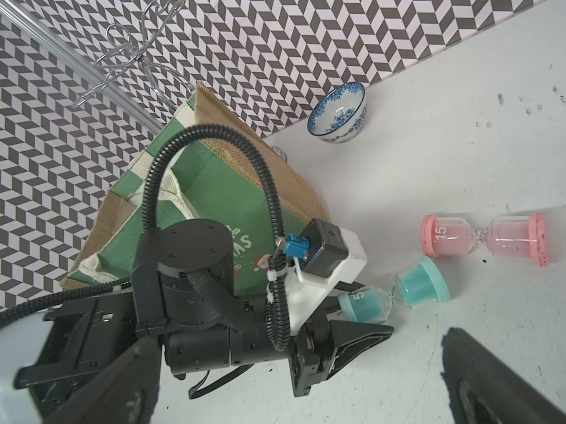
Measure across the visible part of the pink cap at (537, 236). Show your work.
Real span ~ 4.3 cm
Edges: (536, 212), (539, 265)
Span in the image = sqrt((539 - 536)**2 + (265 - 212)**2) = 53 px
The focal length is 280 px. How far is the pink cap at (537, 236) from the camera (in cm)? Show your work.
Distance = focal length * real span / span in the image = 280 * 4.3 / 53 = 22.7 cm
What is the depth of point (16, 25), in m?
0.652
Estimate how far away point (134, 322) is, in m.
0.218
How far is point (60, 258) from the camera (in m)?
0.651
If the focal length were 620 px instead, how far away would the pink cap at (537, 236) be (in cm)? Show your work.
Distance = focal length * real span / span in the image = 620 * 4.3 / 53 = 50.3 cm
